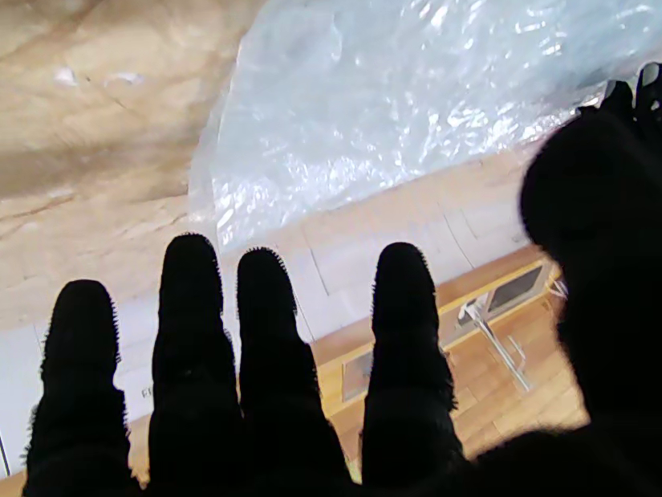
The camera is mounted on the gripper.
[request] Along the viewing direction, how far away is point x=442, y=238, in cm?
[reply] 79.2cm.
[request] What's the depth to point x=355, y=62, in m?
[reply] 0.180m.
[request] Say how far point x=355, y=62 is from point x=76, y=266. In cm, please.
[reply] 23.1cm.
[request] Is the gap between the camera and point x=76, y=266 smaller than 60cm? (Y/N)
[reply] Y.
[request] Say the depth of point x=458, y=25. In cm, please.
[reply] 18.6cm.
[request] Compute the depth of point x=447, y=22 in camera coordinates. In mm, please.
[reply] 180mm.
